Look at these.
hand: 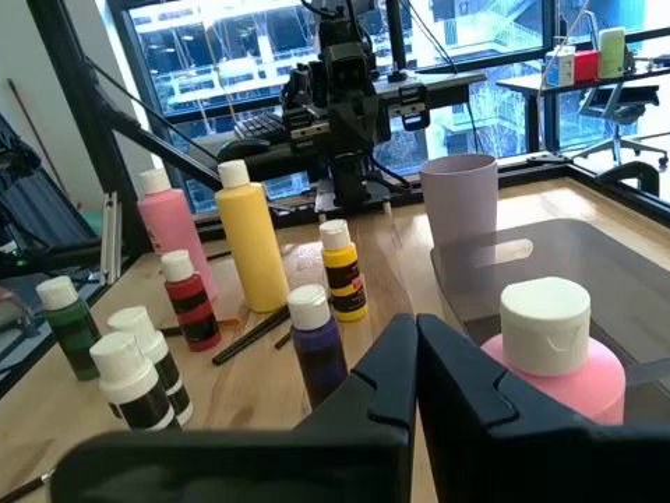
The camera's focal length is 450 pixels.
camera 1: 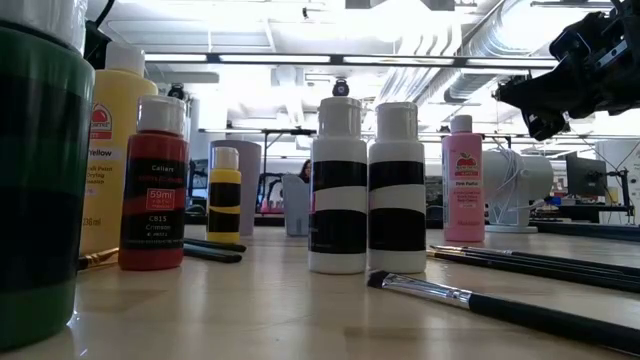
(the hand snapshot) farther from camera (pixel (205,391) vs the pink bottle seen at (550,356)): pixel (205,391)
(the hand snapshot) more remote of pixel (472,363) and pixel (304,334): pixel (304,334)
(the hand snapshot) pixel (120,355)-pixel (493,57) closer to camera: pixel (120,355)
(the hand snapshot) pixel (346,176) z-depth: 729 mm
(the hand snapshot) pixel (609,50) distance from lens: 2028 mm
